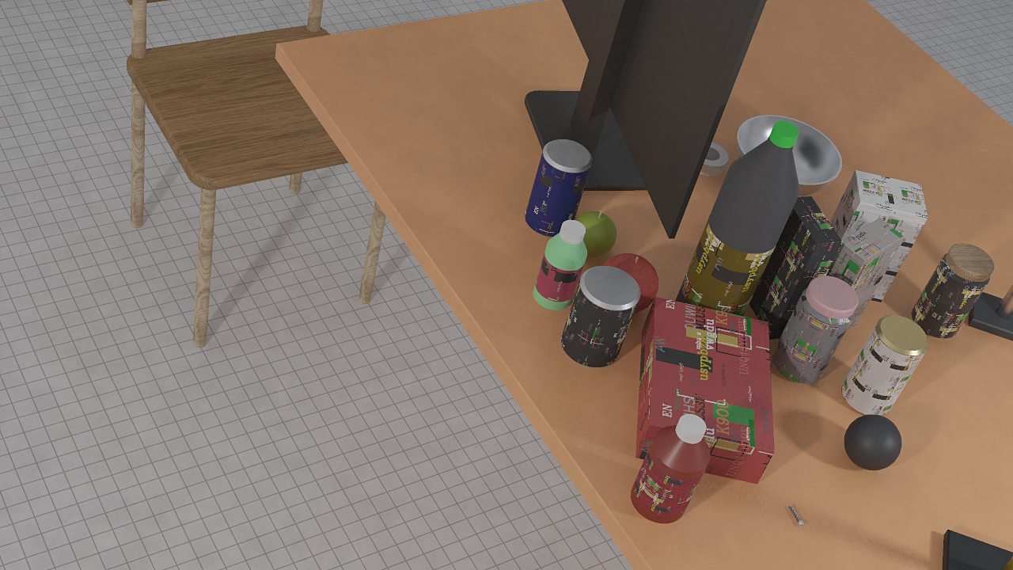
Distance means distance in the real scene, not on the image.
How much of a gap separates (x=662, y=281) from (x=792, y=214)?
20.5 cm

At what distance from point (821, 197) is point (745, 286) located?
0.392 meters

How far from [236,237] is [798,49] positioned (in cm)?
136.6

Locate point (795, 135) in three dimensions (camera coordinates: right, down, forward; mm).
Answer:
(330, -170, 1525)

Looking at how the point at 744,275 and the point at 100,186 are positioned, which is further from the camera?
the point at 100,186

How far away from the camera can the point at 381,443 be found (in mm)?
2679

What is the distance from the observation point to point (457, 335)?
293.3 centimetres

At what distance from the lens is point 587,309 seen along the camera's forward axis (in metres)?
1.576

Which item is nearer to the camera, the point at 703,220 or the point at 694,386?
the point at 694,386

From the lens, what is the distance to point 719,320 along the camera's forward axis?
165.1 centimetres

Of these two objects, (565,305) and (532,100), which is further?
(532,100)

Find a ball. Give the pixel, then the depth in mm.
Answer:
(872,442), 1563 mm

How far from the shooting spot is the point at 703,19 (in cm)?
159.6

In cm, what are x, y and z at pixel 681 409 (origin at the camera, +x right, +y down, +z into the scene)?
(20.0, 14.3, 153.1)

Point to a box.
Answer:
[708,384]

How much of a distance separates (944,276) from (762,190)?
0.350 m

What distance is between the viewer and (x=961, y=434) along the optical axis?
5.518 ft

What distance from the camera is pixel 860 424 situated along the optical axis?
157.9 cm

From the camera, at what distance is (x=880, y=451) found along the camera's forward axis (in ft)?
5.124
